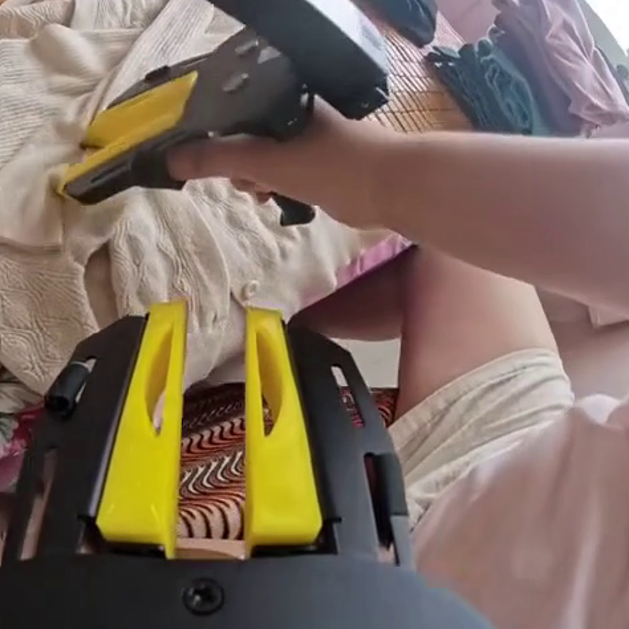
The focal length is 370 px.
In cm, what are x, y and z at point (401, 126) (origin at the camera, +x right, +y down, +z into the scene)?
(15.9, -30.9, 58.6)

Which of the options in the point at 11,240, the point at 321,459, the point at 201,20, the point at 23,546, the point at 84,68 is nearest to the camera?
the point at 23,546

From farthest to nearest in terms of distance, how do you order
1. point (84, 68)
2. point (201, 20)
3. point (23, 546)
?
point (201, 20)
point (84, 68)
point (23, 546)

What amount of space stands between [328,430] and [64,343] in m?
0.239

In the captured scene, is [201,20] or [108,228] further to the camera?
[201,20]

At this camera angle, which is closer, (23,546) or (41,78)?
(23,546)

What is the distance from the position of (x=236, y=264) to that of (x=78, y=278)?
0.142 meters

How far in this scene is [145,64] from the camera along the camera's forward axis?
305 mm

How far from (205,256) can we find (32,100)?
0.228 m

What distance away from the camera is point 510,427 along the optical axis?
33.5 cm

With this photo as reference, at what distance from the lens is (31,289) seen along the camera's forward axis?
22.2cm

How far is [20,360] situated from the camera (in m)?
0.210

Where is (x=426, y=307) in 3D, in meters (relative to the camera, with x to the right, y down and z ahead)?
(0.149, -0.009, 0.492)

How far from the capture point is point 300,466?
0.244 ft

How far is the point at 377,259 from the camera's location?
50.8 cm

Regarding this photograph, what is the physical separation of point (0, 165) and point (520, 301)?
1.878ft

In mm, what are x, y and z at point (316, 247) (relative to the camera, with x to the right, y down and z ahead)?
(3, -73, 413)

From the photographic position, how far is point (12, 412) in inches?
8.42

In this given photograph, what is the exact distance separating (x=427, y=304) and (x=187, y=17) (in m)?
0.470

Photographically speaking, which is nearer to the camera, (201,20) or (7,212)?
(7,212)

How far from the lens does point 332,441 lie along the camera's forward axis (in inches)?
3.20

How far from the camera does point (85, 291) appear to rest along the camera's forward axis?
0.248 m

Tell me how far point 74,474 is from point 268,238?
32.1 centimetres
